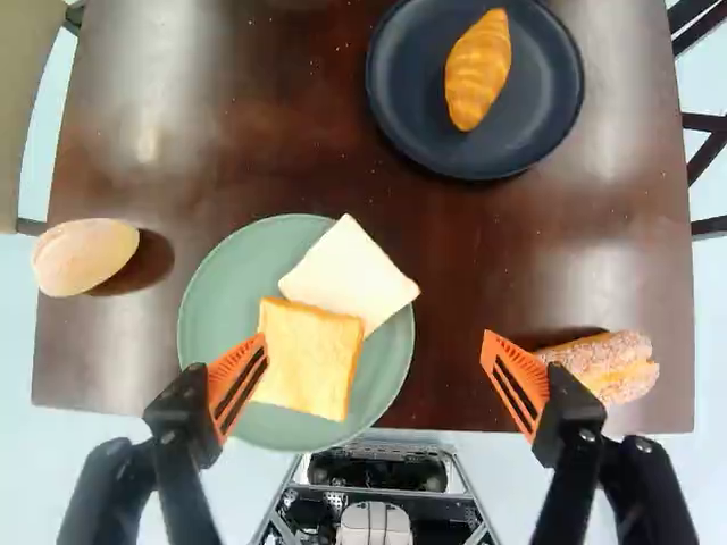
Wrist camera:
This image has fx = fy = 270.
The croissant at column 481, row 57 has a width of 6.9 centimeters.
Along its longest axis, the croissant at column 481, row 57 measures 11.8 centimeters.
The distance of the croissant at column 481, row 57 from the dark round plate at column 534, row 112 is about 9.5 centimeters.
